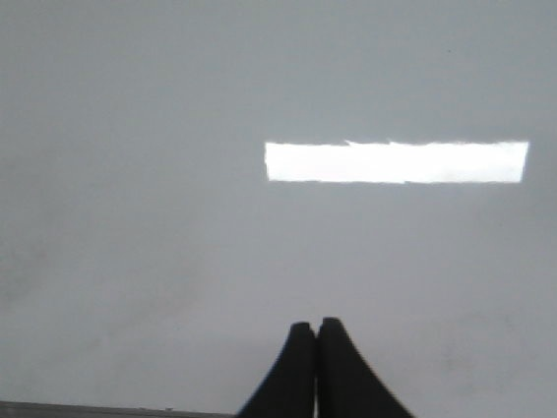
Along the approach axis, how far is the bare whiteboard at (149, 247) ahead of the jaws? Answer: 15.6 cm along the approach axis.
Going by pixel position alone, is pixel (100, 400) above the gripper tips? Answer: No.
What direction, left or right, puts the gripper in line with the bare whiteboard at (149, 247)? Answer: It's left for the bare whiteboard at (149, 247).
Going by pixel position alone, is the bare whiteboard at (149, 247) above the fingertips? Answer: Yes.
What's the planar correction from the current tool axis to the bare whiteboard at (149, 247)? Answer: Shift 9.5 cm to the left and 3.7 cm down.
